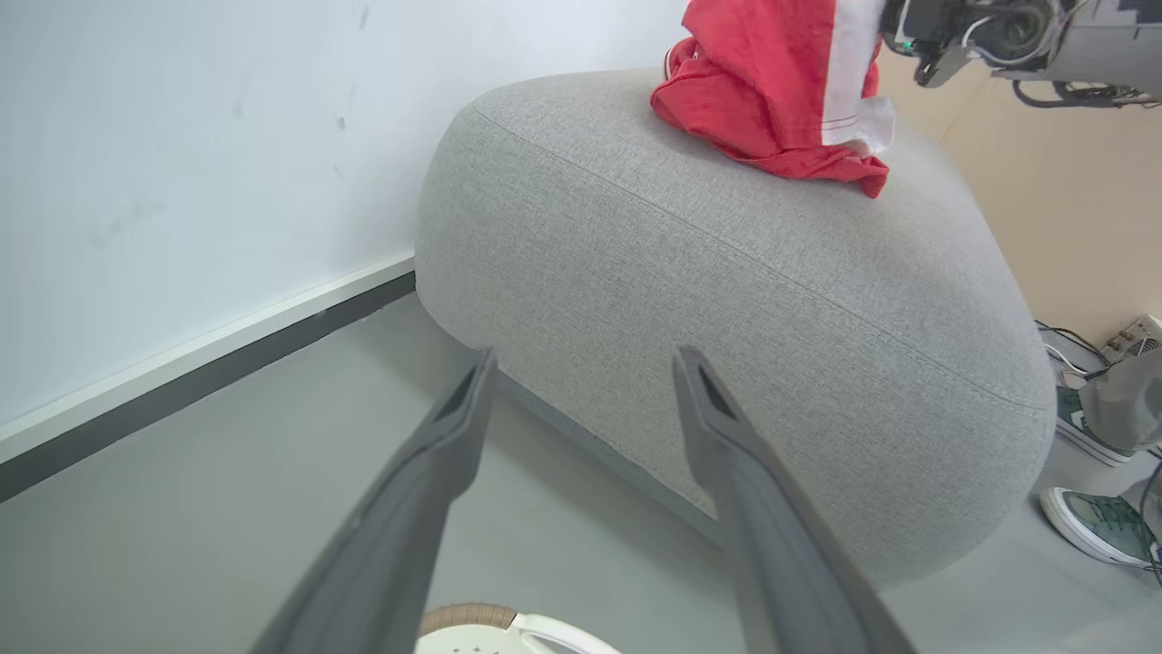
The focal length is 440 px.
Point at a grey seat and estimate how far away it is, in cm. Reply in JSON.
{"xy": [727, 272], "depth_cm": 30.2}
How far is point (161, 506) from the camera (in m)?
0.36
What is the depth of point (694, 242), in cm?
30.8
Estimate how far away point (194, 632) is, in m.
0.31
